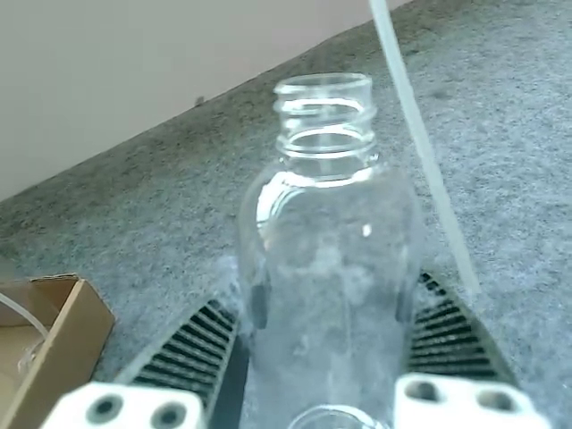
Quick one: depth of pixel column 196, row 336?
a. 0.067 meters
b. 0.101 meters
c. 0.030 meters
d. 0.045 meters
b
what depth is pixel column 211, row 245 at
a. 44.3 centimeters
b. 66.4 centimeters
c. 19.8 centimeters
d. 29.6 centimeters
d
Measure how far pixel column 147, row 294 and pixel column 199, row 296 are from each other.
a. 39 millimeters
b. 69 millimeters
a
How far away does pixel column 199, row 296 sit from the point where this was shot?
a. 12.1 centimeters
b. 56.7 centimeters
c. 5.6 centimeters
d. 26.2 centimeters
d
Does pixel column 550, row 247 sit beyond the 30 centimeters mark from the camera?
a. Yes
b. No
b
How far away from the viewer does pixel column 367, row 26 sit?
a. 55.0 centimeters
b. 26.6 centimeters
a
